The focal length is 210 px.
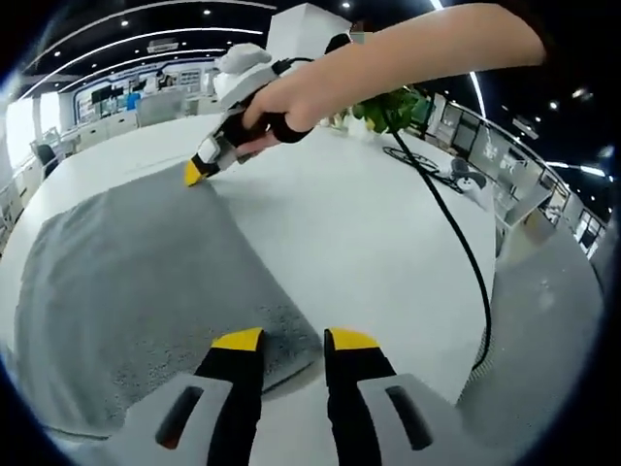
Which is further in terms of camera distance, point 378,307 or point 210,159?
point 210,159

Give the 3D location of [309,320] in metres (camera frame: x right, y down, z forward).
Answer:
(0.004, 0.064, 0.148)

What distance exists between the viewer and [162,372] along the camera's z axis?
0.091m

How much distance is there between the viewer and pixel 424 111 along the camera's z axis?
4.557 ft

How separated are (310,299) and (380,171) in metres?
0.385

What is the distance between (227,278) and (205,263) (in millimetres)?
28

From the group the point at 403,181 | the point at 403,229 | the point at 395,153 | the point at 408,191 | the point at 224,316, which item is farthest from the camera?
the point at 395,153

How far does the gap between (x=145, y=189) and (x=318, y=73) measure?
0.955 feet

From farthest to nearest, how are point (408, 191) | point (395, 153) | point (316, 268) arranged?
point (395, 153)
point (408, 191)
point (316, 268)

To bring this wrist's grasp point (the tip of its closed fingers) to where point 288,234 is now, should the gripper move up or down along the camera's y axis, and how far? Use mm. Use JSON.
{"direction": "up", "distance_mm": 53}

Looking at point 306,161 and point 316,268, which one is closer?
point 316,268

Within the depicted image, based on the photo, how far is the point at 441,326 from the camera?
15.3 cm

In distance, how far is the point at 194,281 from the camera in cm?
15.4

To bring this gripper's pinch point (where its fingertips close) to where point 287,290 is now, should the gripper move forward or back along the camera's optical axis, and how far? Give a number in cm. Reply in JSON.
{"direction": "forward", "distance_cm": 4.1}

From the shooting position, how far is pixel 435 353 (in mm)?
131

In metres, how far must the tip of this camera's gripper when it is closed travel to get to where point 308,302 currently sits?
0.037

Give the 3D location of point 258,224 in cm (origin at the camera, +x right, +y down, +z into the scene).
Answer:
(-5.0, -1.3, 22.3)

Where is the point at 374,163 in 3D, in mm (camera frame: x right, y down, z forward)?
(178, -185, 478)

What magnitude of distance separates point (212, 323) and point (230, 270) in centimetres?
5.2

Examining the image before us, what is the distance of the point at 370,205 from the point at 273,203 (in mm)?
146

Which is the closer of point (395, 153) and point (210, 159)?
point (210, 159)

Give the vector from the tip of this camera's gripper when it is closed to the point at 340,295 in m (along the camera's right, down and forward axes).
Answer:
(0.034, 0.000, 0.046)

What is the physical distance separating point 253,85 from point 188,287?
0.659 feet

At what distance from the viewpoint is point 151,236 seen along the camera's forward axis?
0.591 feet

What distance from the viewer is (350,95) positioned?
0.140 meters

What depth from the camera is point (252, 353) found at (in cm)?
8.1

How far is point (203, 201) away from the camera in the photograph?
23.9 centimetres
